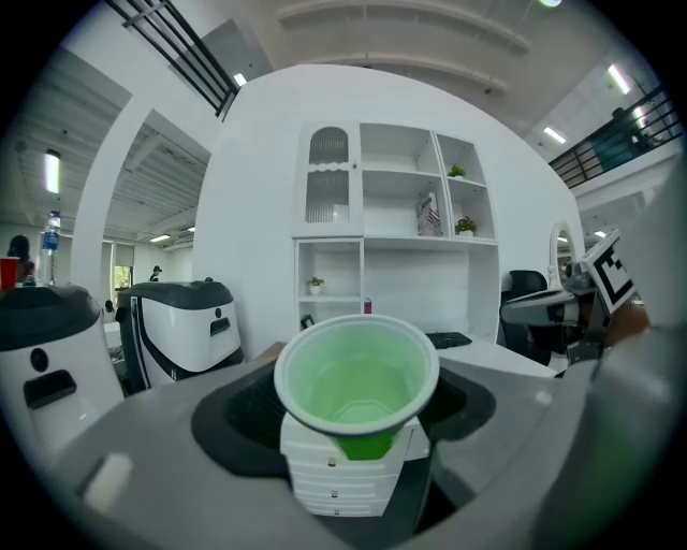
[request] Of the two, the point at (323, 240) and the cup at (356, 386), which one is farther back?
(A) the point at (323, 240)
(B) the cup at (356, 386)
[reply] (A)
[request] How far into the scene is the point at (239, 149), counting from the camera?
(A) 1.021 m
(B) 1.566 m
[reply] (A)
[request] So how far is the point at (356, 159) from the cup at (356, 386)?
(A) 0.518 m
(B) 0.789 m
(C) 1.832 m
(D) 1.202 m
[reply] (B)
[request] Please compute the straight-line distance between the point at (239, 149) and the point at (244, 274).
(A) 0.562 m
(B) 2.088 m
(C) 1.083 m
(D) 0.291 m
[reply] (C)
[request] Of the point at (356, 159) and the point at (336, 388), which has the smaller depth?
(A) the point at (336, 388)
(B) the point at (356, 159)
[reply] (A)
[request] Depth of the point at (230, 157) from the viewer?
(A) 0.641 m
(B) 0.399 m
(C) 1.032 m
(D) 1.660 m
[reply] (C)
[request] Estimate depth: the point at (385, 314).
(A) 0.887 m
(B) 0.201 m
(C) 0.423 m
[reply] (A)
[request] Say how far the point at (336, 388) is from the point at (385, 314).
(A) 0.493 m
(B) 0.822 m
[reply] (B)
